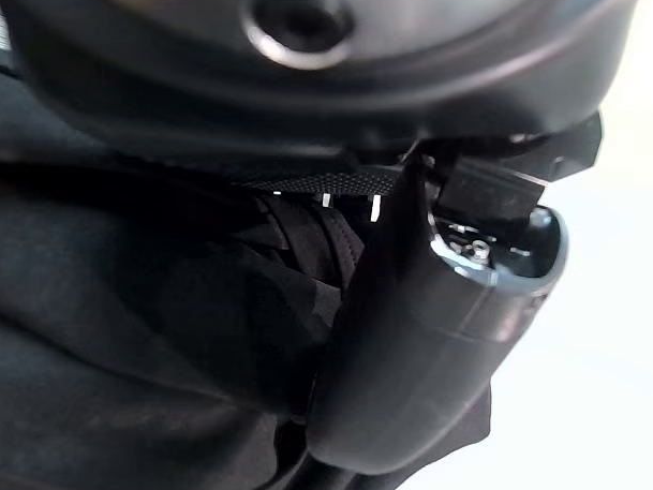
point (588, 46) observed depth - 0.043 metres
camera range to point (431, 285) - 0.061 metres
point (381, 351) depth value - 0.074 metres
point (64, 473) depth - 0.072 metres
sensor-to-point (411, 300) distance - 0.066 metres
measured depth of point (296, 57) - 0.050 metres
